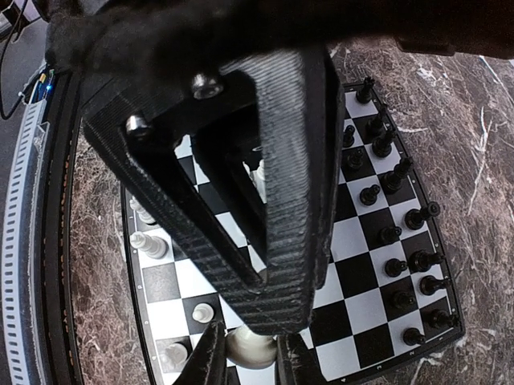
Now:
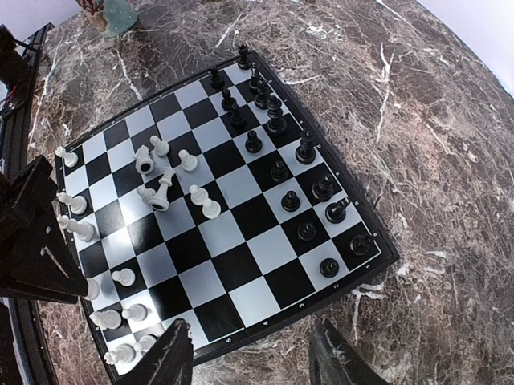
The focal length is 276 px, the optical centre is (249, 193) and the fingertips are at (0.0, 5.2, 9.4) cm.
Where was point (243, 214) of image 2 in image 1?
[347, 270]
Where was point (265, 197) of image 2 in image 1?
[370, 257]
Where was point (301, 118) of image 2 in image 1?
[414, 177]
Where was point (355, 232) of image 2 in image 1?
[439, 305]
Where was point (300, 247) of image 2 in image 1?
[392, 313]
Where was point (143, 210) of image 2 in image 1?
[235, 241]
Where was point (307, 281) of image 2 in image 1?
[390, 345]
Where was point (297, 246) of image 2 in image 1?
[389, 311]
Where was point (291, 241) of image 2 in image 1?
[385, 305]
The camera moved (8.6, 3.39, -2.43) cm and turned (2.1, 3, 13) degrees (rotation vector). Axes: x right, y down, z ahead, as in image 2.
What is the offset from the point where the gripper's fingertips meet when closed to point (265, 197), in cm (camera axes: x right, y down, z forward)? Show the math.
Match in image 1: (370, 257)
Lens distortion: too large to triangulate
Estimated depth ≈ 23.7 cm
Right of the camera = (x − centre x) × depth ÷ focal length = (265 − 249) × 23.7 ÷ 276 = 1.4 cm
Down from the camera = (y − centre y) × depth ÷ focal length = (197 − 193) × 23.7 ÷ 276 = 0.3 cm
From the fingertips = (right, down, depth) − fingertips = (1.4, 0.3, 23.7) − (0.0, 5.2, 9.4) = (1.4, -4.9, 14.3) cm
Between the fingers? no
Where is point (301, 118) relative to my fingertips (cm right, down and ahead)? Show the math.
Match in image 1: (414, 177)
Lens distortion: too large to triangulate
Estimated depth ≈ 26.2 cm
Right of the camera ≈ 5.1 cm
Down from the camera ≈ -7.4 cm
From the fingertips = (right, down, depth) − fingertips = (5.1, -7.4, 26.2) − (0.0, 5.2, 9.4) = (5.1, -12.6, 16.8) cm
Between the fingers? no
